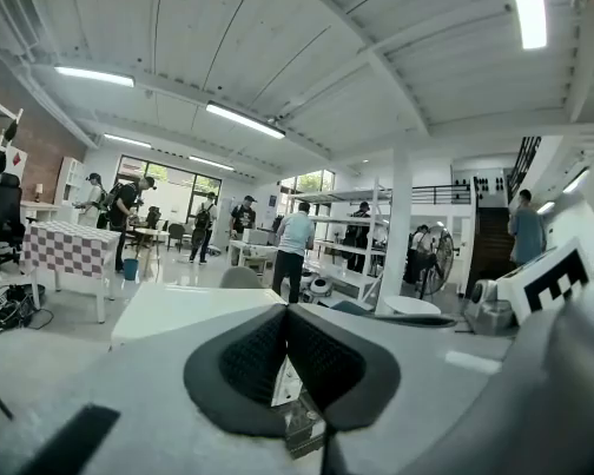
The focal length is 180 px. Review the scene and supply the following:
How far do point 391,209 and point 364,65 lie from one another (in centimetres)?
195.7

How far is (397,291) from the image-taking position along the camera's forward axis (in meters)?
2.44

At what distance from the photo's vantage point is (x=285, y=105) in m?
1.91

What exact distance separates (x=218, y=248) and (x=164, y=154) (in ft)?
10.22

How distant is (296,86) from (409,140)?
1.90 meters

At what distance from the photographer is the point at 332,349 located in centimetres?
7.3

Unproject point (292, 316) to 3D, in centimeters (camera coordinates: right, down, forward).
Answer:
(-0.2, 4.7, 10.2)

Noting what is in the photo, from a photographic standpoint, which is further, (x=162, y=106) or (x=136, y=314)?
(x=162, y=106)

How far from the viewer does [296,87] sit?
181.7 centimetres

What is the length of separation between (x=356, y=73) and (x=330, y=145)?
1.81 meters

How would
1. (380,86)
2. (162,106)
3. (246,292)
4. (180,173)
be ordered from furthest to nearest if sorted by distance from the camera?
(180,173) → (162,106) → (380,86) → (246,292)

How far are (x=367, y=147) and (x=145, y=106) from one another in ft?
13.93

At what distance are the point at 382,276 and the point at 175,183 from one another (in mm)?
5276

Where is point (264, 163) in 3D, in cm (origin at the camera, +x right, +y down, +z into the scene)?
(-90.1, -208.0, 463.4)

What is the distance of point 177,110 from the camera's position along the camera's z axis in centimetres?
231.4

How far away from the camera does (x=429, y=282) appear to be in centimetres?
185.8

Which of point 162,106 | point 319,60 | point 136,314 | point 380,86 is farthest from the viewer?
point 162,106

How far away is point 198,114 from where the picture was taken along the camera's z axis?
2498mm

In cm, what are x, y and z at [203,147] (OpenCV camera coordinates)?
(-226.1, -213.7, 360.9)

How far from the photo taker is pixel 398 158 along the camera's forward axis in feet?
8.00

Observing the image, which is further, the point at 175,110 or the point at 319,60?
the point at 175,110

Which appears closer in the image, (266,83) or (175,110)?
(266,83)

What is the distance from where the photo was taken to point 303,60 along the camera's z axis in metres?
1.37
